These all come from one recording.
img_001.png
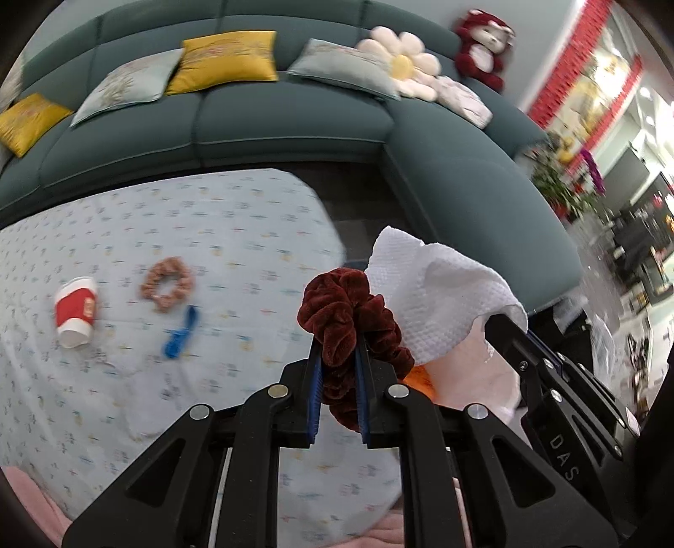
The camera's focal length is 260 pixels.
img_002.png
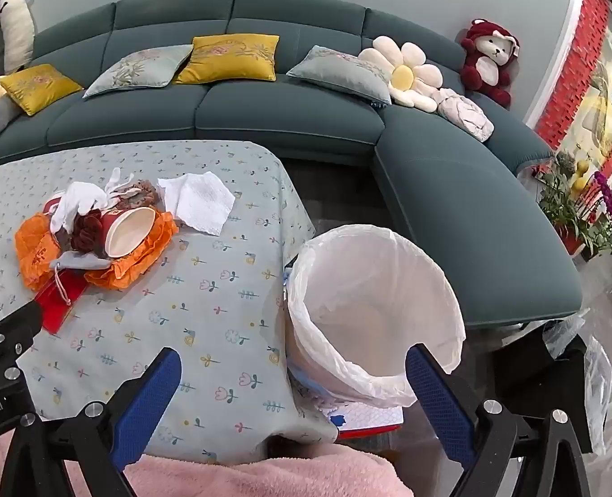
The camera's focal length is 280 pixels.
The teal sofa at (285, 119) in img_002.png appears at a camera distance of ninety-three centimetres.
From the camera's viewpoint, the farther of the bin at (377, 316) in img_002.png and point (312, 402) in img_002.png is the bin at (377, 316) in img_002.png.
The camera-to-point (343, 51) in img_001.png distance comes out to seventy-seven centimetres.
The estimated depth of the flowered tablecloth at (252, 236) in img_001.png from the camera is thirty-six centimetres.
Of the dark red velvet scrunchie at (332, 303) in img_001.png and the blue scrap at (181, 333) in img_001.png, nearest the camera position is the dark red velvet scrunchie.
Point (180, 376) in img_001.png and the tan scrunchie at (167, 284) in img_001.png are thirteen centimetres apart.
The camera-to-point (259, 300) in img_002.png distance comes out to thirty-three centimetres.
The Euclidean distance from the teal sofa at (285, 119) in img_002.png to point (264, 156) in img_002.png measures forty-six centimetres.
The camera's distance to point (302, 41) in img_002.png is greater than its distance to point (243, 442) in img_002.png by ninety-four centimetres.
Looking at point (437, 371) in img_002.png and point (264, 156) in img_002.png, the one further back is point (264, 156) in img_002.png.
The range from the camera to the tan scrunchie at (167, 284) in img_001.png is twenty-nine centimetres.
